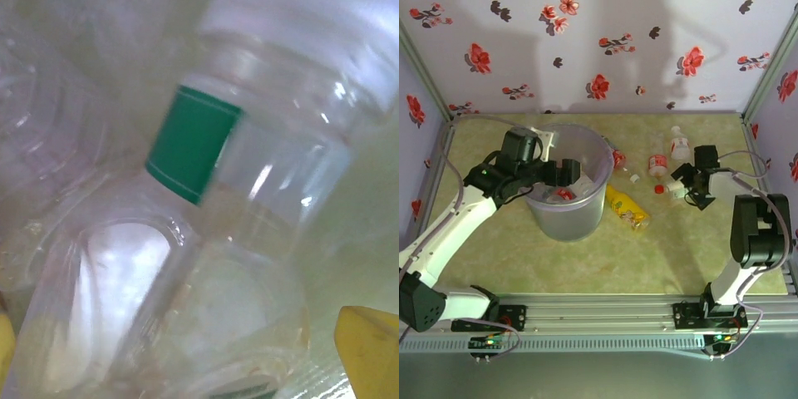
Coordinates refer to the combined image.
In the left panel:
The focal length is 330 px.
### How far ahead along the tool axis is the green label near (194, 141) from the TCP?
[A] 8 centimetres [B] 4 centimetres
B

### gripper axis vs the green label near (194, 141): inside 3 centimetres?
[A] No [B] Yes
A

